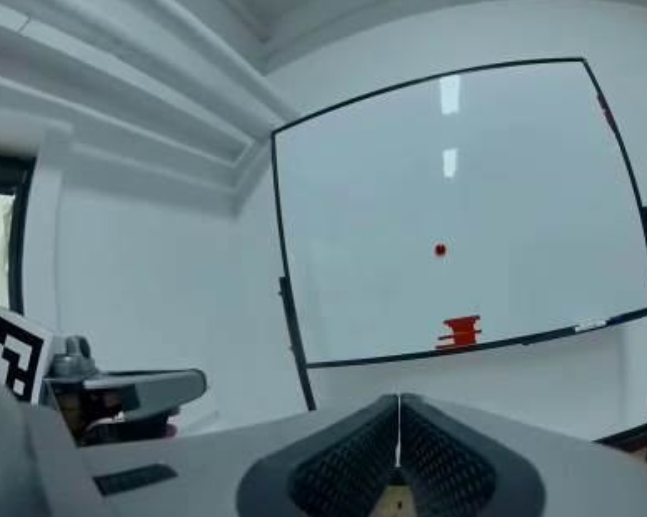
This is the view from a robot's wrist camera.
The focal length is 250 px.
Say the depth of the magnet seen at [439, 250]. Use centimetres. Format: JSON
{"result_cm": 66.2}
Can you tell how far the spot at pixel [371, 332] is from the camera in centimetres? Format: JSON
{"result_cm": 75.3}
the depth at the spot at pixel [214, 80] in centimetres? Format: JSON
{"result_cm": 103.7}
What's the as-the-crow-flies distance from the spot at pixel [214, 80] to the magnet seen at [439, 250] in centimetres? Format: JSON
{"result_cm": 121.0}
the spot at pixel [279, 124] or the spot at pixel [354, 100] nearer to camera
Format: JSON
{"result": "spot at pixel [354, 100]"}
